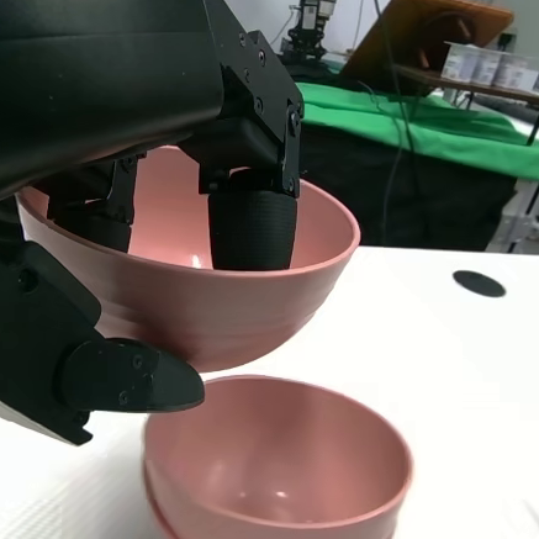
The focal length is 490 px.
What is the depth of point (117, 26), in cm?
7.0
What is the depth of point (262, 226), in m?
0.135
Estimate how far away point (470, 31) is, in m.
0.971
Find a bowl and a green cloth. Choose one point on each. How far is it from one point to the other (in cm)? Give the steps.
Bowl: at (279, 459), depth ≈ 26.5 cm
Green cloth: at (476, 138), depth ≈ 89.3 cm
Offset across the image ≈ 52.5 cm
Depth offset = 89.3 - 26.5 = 62.8 cm
Distance = √(offset across the image² + depth offset²) = √(52.5² + 62.8²) = 81.9 cm
